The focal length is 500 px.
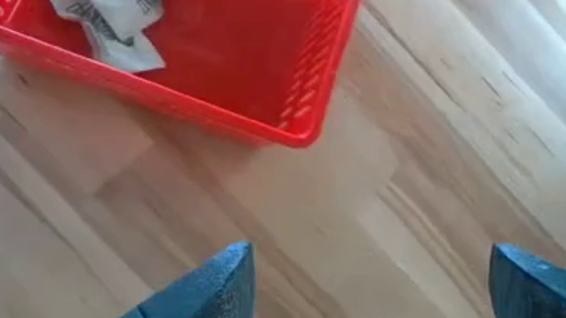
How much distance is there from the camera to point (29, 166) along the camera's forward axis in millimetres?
218

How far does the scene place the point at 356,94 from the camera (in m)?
0.255

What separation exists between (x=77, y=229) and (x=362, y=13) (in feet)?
0.580

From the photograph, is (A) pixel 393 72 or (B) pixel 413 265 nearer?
(B) pixel 413 265

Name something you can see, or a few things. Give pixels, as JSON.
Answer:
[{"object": "basket", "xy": [140, 68]}]

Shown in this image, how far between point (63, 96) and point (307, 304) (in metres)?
0.143

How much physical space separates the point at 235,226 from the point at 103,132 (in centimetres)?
7.1

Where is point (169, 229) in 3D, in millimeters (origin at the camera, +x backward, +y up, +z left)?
(-222, -31, 49)

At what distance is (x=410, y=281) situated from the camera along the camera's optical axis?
0.235 m

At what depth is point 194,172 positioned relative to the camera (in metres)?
0.230

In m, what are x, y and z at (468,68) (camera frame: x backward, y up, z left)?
(-0.272, 0.051, -0.105)

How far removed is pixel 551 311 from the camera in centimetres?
7.6

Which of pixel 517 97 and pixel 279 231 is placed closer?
pixel 279 231

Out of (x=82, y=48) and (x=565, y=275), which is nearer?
(x=565, y=275)

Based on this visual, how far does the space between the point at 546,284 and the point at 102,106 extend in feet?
0.659

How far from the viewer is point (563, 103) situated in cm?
27.9

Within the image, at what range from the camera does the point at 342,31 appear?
0.640ft

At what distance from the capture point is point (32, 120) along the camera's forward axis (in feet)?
0.732
